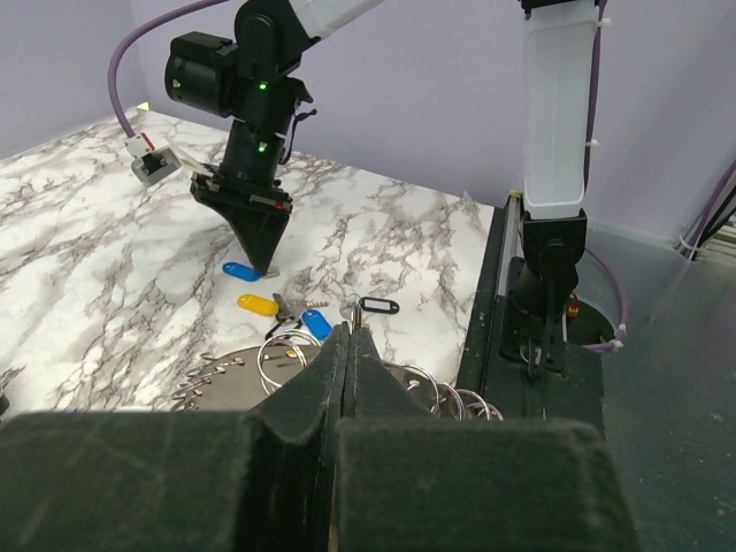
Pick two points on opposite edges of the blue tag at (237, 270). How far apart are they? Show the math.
Real span ≈ 4.8 cm
Edge pixels: (223, 265), (259, 278)
Span in pixels = √((259 - 223)² + (278 - 265)²) = 38 px
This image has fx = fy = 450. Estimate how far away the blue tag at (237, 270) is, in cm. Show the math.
Distance = focal length × real span / span in pixels = 450 × 4.8 / 38 = 56.8 cm
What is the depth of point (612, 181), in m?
0.725
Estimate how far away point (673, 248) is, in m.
0.737
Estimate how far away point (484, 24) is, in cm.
65.8
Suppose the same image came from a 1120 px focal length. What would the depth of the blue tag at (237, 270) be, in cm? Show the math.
Distance = focal length × real span / span in pixels = 1120 × 4.8 / 38 = 141.5 cm
